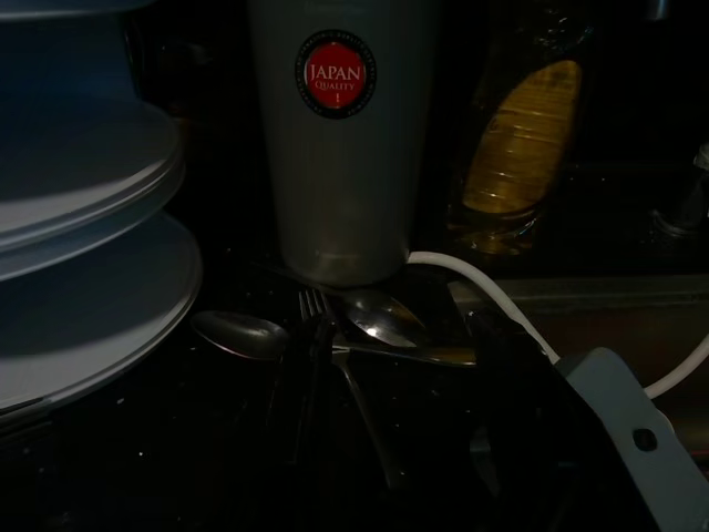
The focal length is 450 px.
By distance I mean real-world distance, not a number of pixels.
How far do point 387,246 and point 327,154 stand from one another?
90 mm

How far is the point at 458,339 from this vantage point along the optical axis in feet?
1.05

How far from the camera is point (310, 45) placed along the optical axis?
9.72 inches

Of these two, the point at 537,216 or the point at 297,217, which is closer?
the point at 297,217

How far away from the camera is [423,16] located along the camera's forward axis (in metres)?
0.25

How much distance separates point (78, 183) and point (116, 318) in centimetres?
9.7

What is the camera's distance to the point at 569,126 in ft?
1.18

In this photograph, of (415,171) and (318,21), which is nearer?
(318,21)

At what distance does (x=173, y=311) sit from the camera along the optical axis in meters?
0.30

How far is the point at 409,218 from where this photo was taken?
349 millimetres

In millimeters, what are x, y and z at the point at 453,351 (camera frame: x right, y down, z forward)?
(64, 58, 305)

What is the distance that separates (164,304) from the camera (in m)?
0.30

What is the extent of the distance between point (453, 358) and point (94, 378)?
0.22m

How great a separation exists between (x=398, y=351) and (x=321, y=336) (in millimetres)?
216

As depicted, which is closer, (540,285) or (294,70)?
(294,70)

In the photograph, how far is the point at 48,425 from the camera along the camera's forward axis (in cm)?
24.4

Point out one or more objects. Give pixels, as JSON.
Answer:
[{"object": "fork", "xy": [314, 309]}]

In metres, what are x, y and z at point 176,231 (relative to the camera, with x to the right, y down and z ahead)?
(-0.147, -0.029, 0.364)
